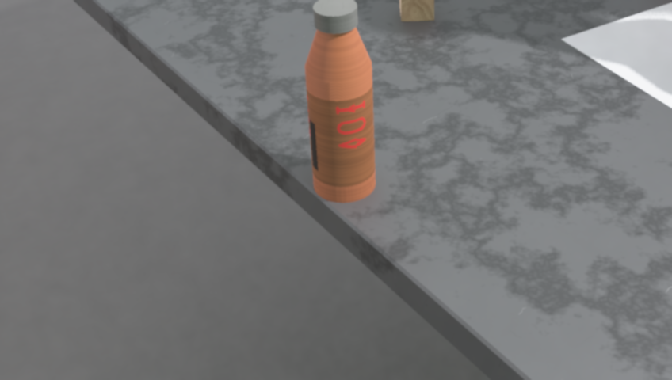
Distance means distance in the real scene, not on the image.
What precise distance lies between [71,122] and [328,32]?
1.58 metres

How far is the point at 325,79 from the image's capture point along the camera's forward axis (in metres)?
0.71

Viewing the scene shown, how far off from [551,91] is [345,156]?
0.23 meters

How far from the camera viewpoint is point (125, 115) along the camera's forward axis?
7.169 ft

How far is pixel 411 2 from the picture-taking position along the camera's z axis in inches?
38.76

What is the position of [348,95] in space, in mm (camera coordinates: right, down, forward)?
(9, -66, 713)

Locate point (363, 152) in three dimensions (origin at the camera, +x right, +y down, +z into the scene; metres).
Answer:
(0.020, -0.027, 0.747)

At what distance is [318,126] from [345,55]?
2.37 inches

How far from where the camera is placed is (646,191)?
76.1 centimetres

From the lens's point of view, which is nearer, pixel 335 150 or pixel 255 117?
pixel 335 150

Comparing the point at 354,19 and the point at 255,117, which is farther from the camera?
the point at 255,117

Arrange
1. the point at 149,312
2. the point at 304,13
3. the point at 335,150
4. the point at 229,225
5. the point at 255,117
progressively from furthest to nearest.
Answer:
the point at 229,225 → the point at 149,312 → the point at 304,13 → the point at 255,117 → the point at 335,150

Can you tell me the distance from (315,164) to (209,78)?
0.689ft

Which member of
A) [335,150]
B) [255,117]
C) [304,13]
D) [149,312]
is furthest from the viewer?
[149,312]

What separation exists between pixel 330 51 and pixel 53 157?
148.2 cm

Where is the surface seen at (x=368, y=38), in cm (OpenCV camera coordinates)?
(3.1, -14.3, 97.4)

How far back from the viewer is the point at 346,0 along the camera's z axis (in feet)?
2.31

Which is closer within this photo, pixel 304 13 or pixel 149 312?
pixel 304 13

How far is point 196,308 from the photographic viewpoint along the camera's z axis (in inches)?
66.48

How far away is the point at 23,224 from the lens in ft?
6.22

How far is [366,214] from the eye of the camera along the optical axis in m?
0.75

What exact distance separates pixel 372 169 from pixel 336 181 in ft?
0.10

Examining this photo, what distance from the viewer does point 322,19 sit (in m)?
0.69
